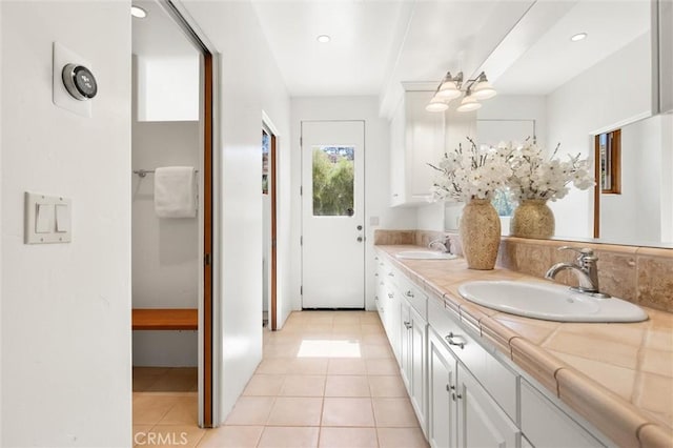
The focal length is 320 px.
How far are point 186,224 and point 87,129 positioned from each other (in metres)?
1.72

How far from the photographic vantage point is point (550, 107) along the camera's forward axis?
58.5 inches

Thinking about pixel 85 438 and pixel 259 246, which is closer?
pixel 85 438

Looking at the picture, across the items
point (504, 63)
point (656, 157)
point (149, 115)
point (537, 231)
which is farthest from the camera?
point (149, 115)

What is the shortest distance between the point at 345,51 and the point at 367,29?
0.36 m

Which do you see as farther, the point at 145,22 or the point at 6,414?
the point at 145,22

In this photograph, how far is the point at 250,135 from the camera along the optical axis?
2287 mm

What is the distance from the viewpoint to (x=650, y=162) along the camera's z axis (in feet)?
3.28

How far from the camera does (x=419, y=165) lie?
2986 millimetres

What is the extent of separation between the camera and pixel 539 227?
61.2 inches

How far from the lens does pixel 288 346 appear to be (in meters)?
2.89

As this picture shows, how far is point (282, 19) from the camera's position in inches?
95.7

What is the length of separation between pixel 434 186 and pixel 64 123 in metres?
1.64

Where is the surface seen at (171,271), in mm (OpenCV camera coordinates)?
(-1266, 368, 2477)

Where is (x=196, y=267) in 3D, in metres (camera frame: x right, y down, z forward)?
(-1.08, 0.34, 2.48)

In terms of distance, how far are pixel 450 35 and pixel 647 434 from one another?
2388 millimetres

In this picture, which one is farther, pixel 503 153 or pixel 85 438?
pixel 503 153

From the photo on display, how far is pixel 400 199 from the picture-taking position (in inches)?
128

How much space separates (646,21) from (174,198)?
101 inches

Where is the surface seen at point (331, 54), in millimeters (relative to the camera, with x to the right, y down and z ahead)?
(-43, -1556, 2951)

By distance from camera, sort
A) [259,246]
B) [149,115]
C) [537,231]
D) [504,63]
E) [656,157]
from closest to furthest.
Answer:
[656,157], [537,231], [504,63], [259,246], [149,115]

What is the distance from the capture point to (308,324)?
3486 millimetres

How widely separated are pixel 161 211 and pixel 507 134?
2.36m
